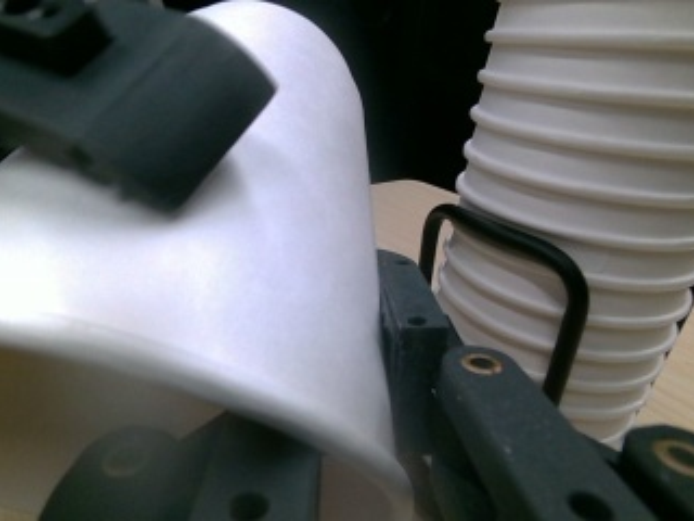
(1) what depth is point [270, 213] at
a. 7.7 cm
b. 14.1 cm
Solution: a. 7.7 cm
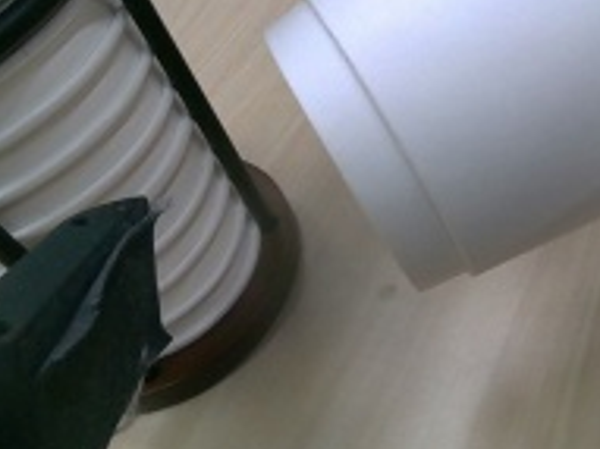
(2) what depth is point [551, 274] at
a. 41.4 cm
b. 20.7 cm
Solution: b. 20.7 cm
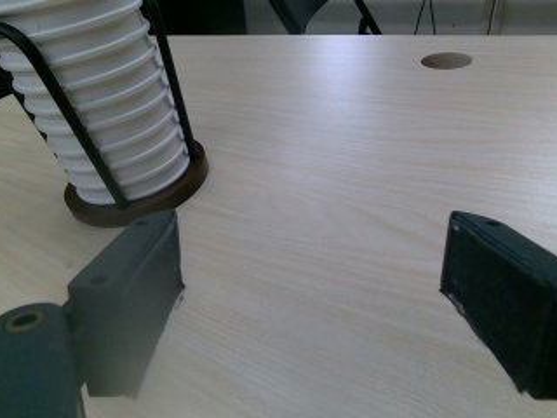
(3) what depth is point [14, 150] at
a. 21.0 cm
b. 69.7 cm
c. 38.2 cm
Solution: c. 38.2 cm
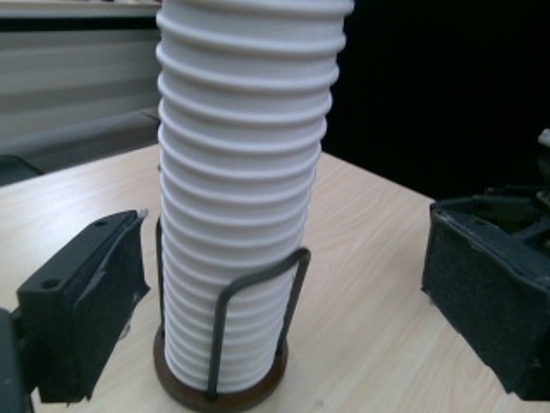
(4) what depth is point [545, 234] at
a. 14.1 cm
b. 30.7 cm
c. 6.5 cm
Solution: b. 30.7 cm
